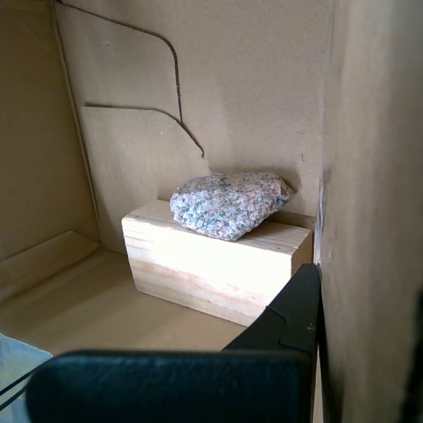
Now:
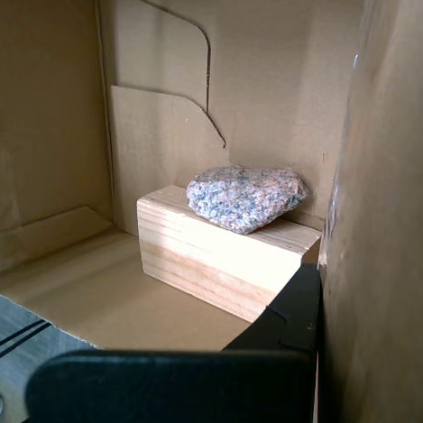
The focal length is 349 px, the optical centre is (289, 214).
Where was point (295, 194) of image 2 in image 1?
moved
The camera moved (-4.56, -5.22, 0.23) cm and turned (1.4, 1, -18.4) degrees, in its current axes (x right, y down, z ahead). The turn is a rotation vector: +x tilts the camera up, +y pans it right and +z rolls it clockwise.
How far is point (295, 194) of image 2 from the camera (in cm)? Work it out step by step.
In image 1: it moved, so can't triangulate
Estimated depth ≈ 22.1 cm
